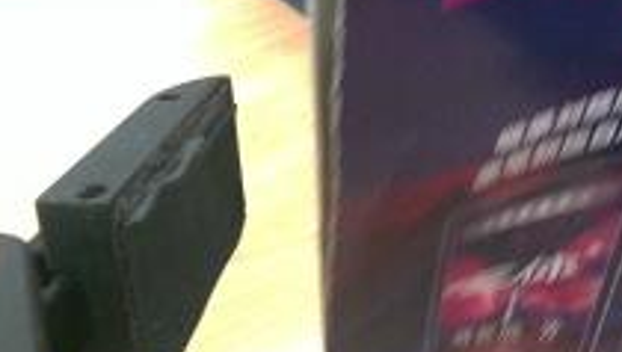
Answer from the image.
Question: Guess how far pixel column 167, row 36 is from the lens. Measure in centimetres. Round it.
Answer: approx. 38 cm

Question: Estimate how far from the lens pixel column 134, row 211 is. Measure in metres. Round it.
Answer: approx. 0.08 m

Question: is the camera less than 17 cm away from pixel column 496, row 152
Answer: yep

